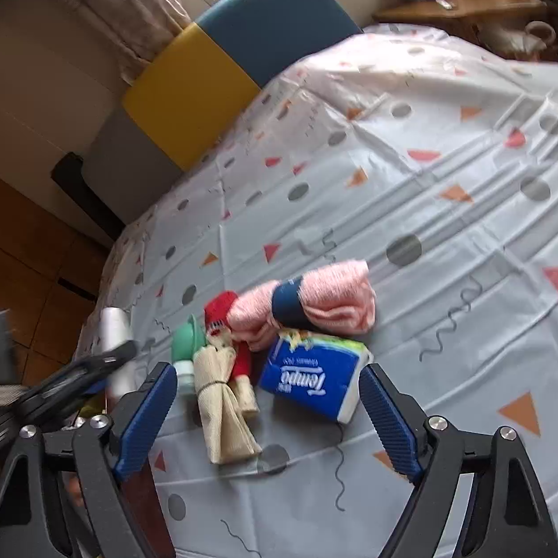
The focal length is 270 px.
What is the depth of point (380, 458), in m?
0.140
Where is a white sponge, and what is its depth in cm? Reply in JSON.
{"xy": [115, 332], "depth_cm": 23.5}
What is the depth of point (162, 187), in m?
0.879
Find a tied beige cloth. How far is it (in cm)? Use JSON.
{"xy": [224, 420], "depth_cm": 20.1}
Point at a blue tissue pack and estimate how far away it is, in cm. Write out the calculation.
Pixel: (313, 376)
Opposite edges: (303, 406), (328, 335)
Size in the image = √((328 - 303)² + (406 - 335)²) = 75 px
Physical size ≈ 5.1 cm
Depth = focal length × physical size / size in the image = 270 × 5.1 / 75 = 18.4 cm
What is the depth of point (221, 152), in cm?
61.6
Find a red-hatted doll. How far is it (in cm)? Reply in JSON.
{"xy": [224, 332], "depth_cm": 25.0}
